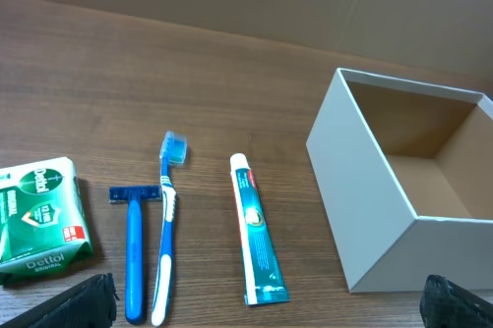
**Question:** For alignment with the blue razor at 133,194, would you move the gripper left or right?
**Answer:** left

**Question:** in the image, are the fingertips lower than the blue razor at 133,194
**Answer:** yes

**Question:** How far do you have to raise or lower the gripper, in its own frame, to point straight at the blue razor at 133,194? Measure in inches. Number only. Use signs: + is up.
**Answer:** -2.3

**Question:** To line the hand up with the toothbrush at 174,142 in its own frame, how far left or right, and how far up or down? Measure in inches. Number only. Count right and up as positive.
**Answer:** -3.8, -1.5

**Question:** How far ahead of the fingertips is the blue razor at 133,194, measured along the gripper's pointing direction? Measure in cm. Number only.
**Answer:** 16.3

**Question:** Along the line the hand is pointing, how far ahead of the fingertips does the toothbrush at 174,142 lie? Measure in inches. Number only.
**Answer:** 9.2

